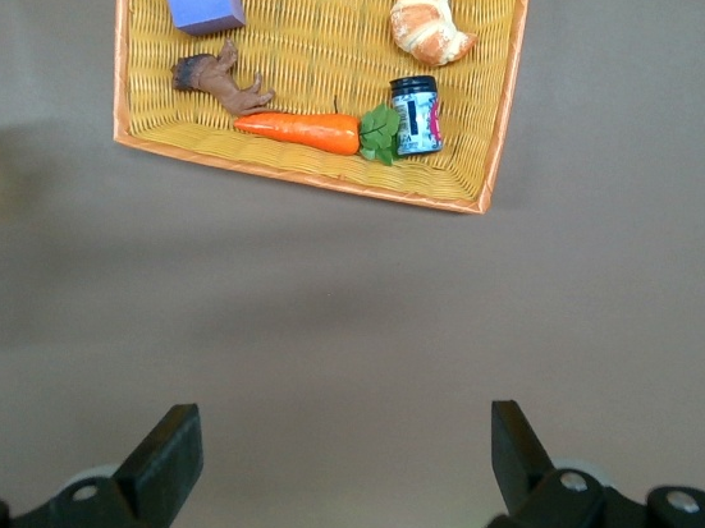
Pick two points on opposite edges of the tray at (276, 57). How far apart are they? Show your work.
True span ≈ 38.9 cm
Edge pixels: (115, 51), (517, 67)
Apparent span = √((517 - 115)² + (67 - 51)²) = 402 px
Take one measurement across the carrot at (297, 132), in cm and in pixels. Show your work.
True span ≈ 12.5 cm
Edge pixels: (247, 132), (358, 134)
Apparent span = √((358 - 247)² + (134 - 132)²) = 111 px
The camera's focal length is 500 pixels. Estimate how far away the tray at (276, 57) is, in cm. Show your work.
Distance from the camera = focal length × true span / apparent span = 500 × 38.9 / 402 = 48.4 cm
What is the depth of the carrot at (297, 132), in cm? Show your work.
Distance from the camera = focal length × true span / apparent span = 500 × 12.5 / 111 = 56.3 cm
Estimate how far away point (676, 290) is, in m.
0.557
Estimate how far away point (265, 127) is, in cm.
53.4
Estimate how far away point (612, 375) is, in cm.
57.4
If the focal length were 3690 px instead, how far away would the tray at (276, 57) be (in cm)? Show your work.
Distance from the camera = focal length × true span / apparent span = 3690 × 38.9 / 402 = 357.1 cm
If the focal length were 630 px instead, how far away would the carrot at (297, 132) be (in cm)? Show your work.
Distance from the camera = focal length × true span / apparent span = 630 × 12.5 / 111 = 70.9 cm
